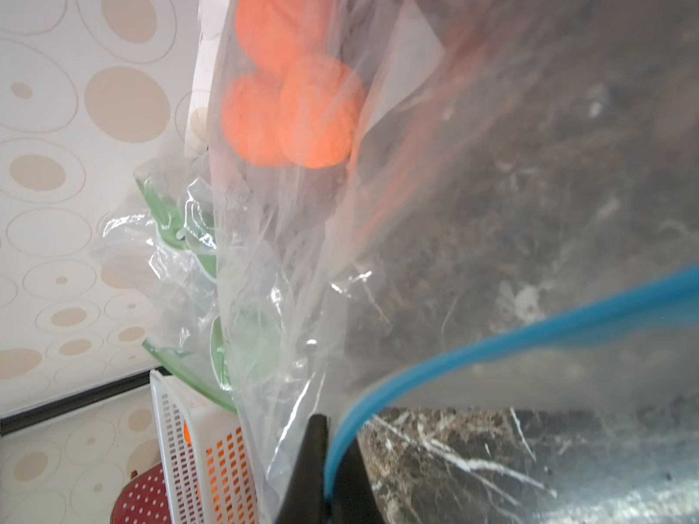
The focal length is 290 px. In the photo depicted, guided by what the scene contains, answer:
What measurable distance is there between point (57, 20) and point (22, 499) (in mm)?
916

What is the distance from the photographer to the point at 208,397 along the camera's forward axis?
0.358 metres

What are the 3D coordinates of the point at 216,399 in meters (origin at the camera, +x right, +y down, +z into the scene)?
(-0.167, 0.160, 0.356)

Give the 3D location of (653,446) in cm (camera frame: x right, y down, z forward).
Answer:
(13.2, 7.5, 13.7)

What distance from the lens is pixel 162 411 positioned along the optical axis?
494mm

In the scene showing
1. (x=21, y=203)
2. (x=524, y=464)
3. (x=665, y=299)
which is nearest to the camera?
(x=665, y=299)

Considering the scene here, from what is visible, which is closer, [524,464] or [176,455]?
[524,464]

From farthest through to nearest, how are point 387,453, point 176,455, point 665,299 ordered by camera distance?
1. point 176,455
2. point 387,453
3. point 665,299

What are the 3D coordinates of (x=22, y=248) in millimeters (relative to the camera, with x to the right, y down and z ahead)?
(-537, -21, 442)

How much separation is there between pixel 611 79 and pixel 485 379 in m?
0.152

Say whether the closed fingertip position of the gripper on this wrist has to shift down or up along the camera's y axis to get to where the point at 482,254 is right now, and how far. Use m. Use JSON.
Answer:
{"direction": "up", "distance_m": 0.054}

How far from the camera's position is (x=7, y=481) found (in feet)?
2.035

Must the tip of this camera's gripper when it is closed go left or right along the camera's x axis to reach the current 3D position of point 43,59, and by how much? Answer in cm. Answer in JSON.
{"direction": "left", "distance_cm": 35.8}

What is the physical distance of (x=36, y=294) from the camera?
0.507 meters

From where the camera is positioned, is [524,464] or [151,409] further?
[151,409]

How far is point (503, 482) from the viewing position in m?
0.186

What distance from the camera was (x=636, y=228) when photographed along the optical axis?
0.431 feet

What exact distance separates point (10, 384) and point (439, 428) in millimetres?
918

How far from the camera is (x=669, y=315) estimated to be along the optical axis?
0.421 ft

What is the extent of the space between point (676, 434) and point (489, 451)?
87 mm

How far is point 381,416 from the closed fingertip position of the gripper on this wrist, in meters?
0.176

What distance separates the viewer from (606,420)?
0.483 ft

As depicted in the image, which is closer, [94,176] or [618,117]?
[618,117]

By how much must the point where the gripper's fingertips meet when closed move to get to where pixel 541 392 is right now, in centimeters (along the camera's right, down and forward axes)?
(10.8, 1.5, 7.0)

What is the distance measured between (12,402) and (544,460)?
3.416 feet

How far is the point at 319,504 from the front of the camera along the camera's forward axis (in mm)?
62

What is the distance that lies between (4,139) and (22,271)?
23.4cm
